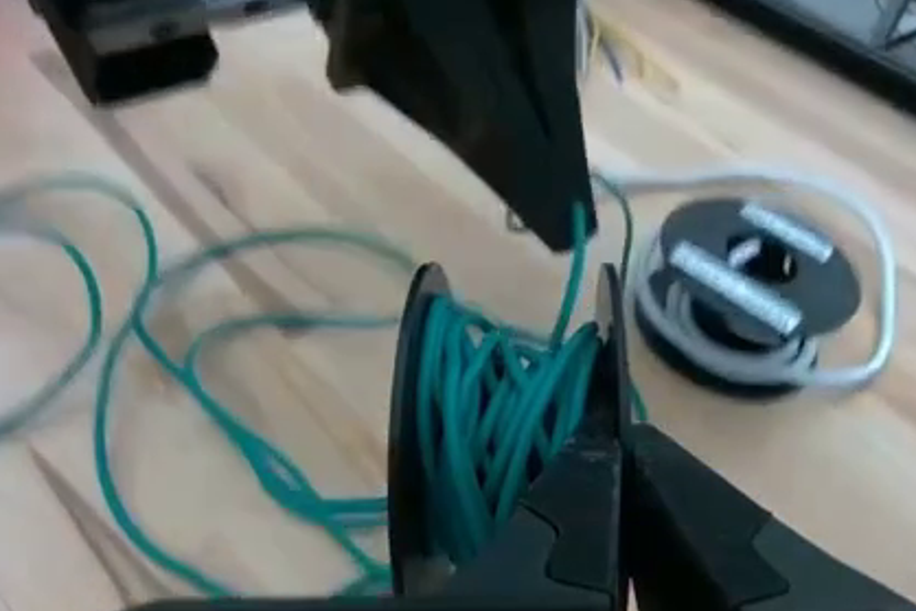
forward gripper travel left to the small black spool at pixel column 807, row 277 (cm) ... 13
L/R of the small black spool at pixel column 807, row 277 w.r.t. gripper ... right
